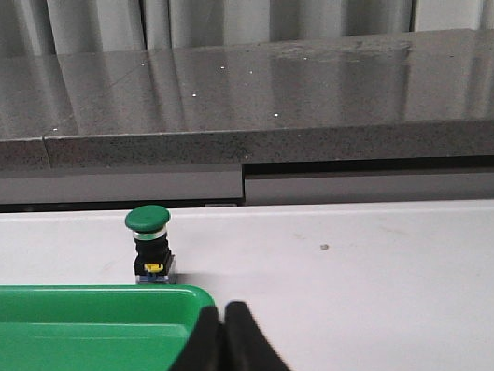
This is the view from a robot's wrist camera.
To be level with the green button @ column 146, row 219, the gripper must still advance 10 in.
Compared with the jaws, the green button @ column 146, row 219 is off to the left.
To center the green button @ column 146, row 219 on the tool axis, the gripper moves 3 in left and 3 in down.
